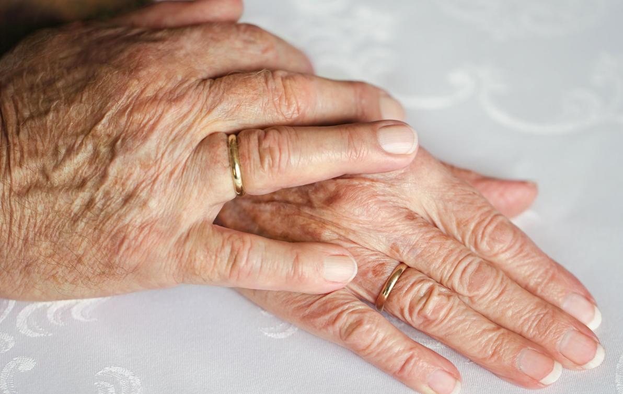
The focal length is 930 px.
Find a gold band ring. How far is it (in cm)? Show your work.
Location: (235, 164)
Edge pixels: (231, 134), (239, 195)
Apparent span = sqrt((239 - 231)^2 + (195 - 134)^2) = 62 px
True span ≈ 2.1 cm
Distance from the camera = focal length * true span / apparent span = 930 * 2.1 / 62 = 31.5 cm
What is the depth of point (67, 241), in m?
0.317
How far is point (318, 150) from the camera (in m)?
0.320
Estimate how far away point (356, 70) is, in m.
0.430
